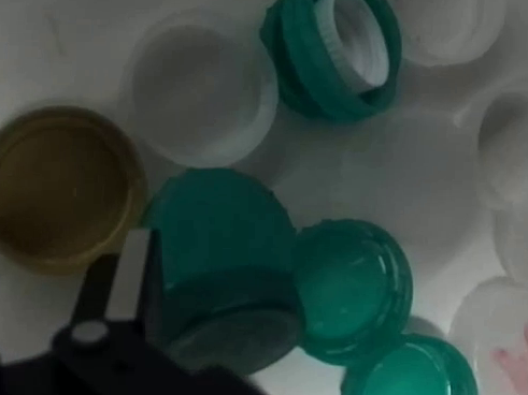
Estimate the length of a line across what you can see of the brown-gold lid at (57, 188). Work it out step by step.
Real span ≈ 4.1 cm
Endpoints: (10, 259), (105, 118)
Span in the image = sqrt((105 - 10)^2 + (259 - 118)^2) = 170 px
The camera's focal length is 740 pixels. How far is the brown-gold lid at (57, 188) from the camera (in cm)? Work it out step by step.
Depth = focal length * real span / span in the image = 740 * 4.1 / 170 = 17.8 cm
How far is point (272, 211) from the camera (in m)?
0.185
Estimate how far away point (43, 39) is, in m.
0.184
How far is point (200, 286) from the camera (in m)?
0.167
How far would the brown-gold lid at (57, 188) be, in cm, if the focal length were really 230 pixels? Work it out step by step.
Depth = focal length * real span / span in the image = 230 * 4.1 / 170 = 5.5 cm
